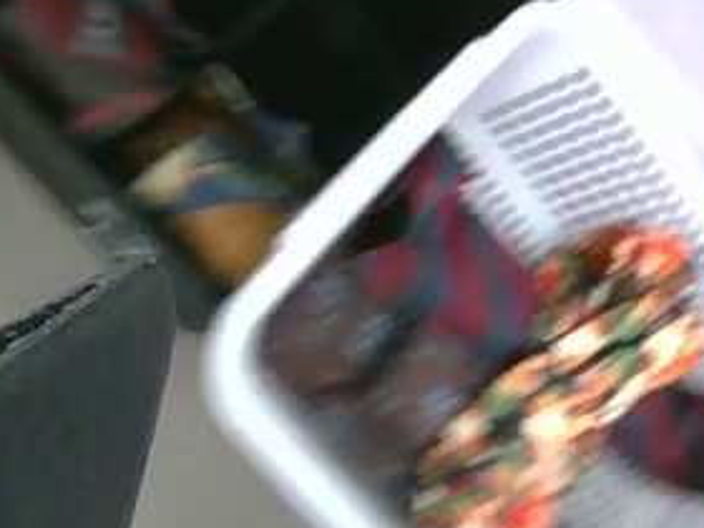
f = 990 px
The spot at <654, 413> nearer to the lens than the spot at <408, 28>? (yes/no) no
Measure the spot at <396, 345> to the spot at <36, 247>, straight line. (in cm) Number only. 18.1
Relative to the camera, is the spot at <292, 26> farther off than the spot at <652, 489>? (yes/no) no
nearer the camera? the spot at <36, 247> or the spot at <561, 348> spot at <36, 247>
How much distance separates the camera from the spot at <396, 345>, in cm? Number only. 52.6
